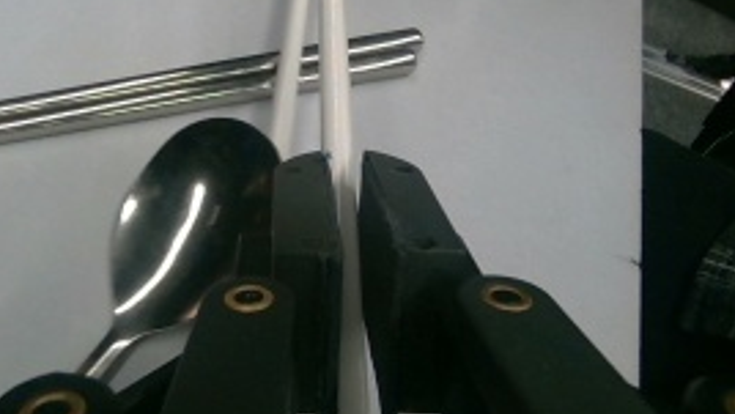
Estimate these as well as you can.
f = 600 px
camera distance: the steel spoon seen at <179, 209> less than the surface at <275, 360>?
no

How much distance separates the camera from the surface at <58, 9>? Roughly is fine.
0.16 metres

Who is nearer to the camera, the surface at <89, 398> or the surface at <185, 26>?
the surface at <89, 398>

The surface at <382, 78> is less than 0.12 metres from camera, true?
no

